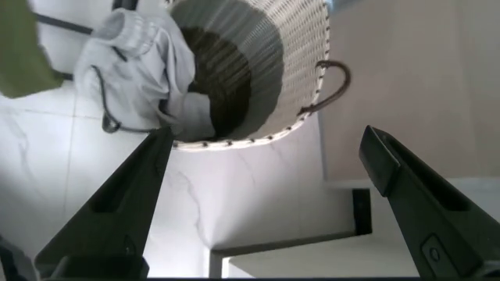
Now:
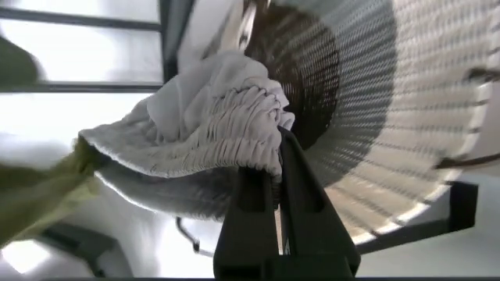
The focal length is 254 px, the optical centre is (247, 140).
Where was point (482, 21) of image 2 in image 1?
[321, 39]
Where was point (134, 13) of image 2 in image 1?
[90, 20]
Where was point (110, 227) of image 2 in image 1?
[25, 203]
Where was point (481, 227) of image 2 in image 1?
[374, 234]
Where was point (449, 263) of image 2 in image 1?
[347, 255]
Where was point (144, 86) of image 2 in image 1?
hidden
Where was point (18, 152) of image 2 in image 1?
out of view
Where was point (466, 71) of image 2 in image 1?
[315, 64]
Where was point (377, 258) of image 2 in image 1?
[290, 254]
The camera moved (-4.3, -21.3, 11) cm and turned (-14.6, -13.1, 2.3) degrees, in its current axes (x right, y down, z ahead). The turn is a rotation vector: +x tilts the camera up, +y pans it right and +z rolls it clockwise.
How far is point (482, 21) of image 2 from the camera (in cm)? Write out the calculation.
Same point in image 1: (321, 39)
Lens distortion: small
Without the rotation = (321, 39) rotated by (14.6, 13.1, -2.3) degrees = (402, -70)
Parallax in y = -70 - 21 = -91 px
Pixels from centre = -70 - 140 = -210 px
Depth = (focal length * move down - pixels from centre * move ahead) / parallax = (254 * (-21.3) - (-210) * 11) / (-91) = (-5410.2 - (-2310)) / (-91) = -3100.2 / (-91) = 34.1 cm
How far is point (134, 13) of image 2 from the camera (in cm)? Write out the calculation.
Same point in image 1: (90, 20)
Lens distortion: small
Without the rotation = (90, 20) rotated by (14.6, 13.1, -2.3) degrees = (138, -45)
Parallax in y = -45 - 13 = -58 px
Pixels from centre = -45 - 140 = -185 px
Depth = (focal length * move down - pixels from centre * move ahead) / parallax = (254 * (-21.3) - (-185) * 11) / (-58) = (-5410.2 - (-2035)) / (-58) = -3375.2 / (-58) = 58.2 cm
